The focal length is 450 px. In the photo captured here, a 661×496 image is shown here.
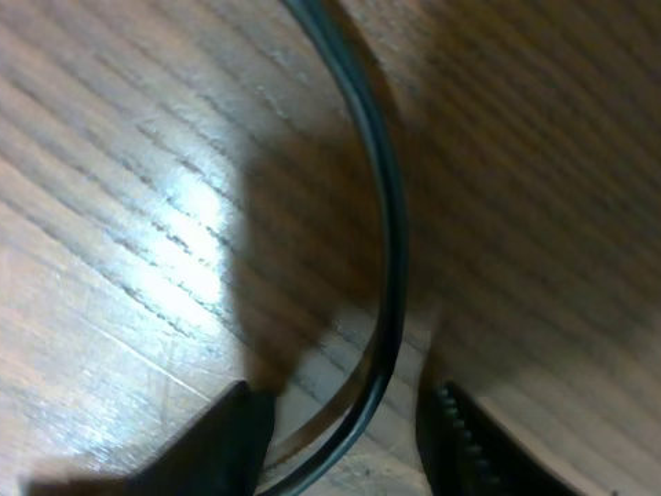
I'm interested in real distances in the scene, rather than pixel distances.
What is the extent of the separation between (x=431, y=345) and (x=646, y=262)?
1.79 inches

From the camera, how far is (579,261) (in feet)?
0.283

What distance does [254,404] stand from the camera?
86 millimetres

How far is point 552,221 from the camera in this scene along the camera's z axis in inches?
3.28

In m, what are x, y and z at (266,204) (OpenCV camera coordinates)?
(-0.012, -0.008, 0.085)

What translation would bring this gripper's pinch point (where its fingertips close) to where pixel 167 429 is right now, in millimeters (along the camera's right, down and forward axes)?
(-40, 9, 10)

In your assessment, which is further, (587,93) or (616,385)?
(616,385)

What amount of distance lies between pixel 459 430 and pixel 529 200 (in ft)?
0.141

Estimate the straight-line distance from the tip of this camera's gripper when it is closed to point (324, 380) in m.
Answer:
0.007

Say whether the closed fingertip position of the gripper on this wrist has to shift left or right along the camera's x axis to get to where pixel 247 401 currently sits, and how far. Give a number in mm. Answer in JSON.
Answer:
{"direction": "left", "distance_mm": 18}

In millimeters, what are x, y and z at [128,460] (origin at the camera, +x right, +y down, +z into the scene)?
(-49, 52, 110)

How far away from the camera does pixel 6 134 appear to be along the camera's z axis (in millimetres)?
82

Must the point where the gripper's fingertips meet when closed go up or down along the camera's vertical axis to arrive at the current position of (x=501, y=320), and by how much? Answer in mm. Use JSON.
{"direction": "up", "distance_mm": 19}

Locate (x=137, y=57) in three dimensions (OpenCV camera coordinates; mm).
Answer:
(-33, -32, 77)

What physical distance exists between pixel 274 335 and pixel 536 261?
0.181 ft

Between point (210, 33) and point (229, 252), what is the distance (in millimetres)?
39

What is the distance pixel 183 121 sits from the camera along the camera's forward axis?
0.080 meters

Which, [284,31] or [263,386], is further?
[263,386]

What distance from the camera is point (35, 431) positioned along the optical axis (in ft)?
0.353

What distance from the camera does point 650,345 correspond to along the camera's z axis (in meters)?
0.092

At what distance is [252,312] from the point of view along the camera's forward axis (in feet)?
0.306

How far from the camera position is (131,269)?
0.298ft

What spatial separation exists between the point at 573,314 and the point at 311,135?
0.064 metres
